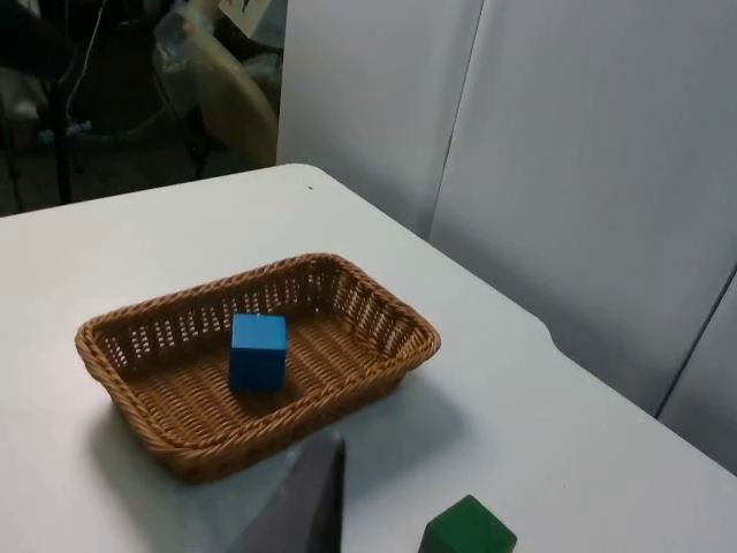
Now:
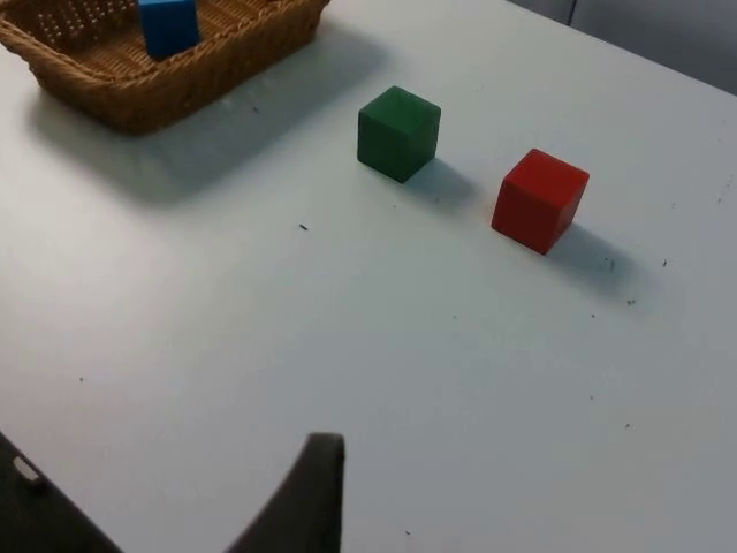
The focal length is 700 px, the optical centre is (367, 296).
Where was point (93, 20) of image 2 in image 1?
[185, 338]
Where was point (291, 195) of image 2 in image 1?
out of view
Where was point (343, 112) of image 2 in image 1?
[411, 491]
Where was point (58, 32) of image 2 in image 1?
[146, 349]
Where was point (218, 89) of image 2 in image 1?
[286, 442]
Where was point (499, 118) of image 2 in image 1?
[579, 534]
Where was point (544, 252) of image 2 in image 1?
out of view
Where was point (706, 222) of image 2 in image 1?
out of view
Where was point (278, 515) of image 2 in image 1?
on the gripper
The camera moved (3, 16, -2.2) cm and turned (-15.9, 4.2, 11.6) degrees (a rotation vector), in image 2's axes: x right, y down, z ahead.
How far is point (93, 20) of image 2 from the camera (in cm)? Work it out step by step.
Same point in image 1: (185, 338)
Lens distortion: small
Corrected for the turn = (185, 338) rotated by (15.9, -4.2, -11.6) degrees = (119, 184)
Disparity in y = 184 − 20 = 164 px
Pixels from centre = 184 − 296 = -112 px
Depth = (focal length × move down − pixels from centre × move ahead) / disparity = (700 × 16 − (-112) × (-2.2)) / 164 = (11200 − 246.4) / 164 = 10953.6 / 164 = 66.8 cm
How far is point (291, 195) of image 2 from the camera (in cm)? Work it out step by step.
Same point in image 1: out of view, so can't triangulate
Estimated depth ≈ 57.4 cm
